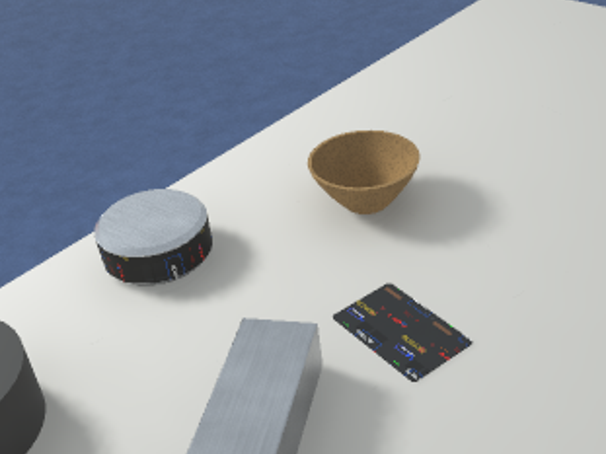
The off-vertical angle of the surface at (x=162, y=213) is 90 deg.
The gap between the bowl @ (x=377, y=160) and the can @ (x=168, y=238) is 8.5cm.
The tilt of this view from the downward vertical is 54 deg.
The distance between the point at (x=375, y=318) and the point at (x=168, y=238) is 16.3cm.
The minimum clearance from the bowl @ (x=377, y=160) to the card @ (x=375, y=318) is 7.4cm.
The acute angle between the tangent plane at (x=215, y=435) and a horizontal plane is 0 deg.
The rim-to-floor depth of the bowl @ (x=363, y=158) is 3.9cm.
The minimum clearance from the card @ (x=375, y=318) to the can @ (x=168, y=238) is 11.9cm.
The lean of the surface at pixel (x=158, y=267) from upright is 0 deg.
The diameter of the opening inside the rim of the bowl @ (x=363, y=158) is 8.3cm.
